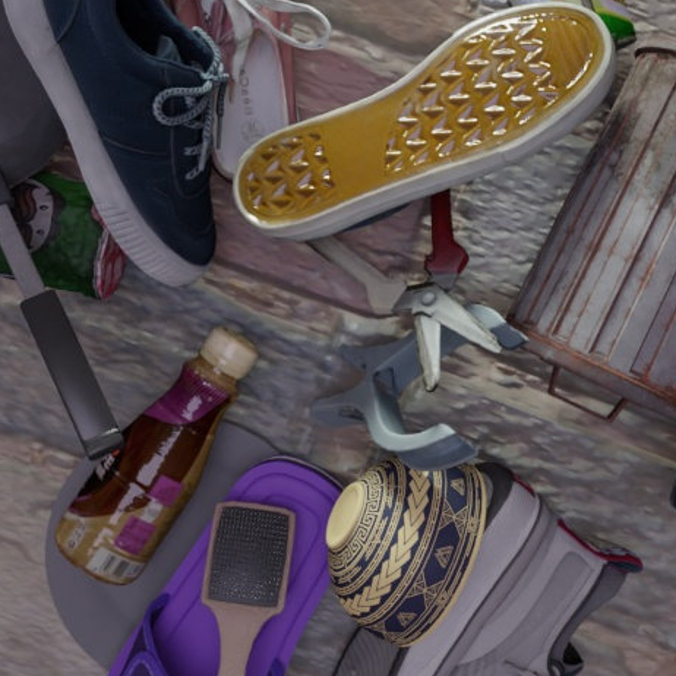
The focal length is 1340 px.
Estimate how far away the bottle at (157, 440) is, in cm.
82.0
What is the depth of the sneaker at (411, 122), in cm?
78.9
